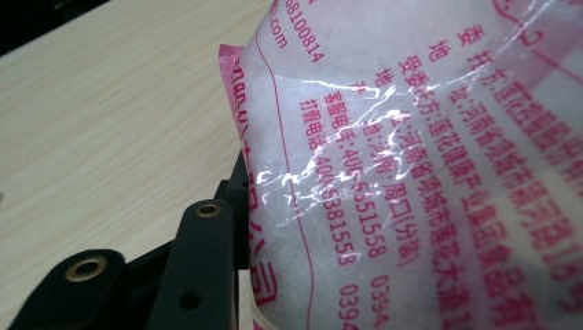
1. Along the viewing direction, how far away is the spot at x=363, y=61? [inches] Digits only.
3.4
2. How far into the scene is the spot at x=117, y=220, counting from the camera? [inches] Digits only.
7.6
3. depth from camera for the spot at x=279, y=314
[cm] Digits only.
7.3
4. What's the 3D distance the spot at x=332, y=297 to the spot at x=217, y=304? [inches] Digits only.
1.3
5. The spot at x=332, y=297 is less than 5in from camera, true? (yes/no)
yes
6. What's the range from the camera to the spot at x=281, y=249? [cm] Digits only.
7.6
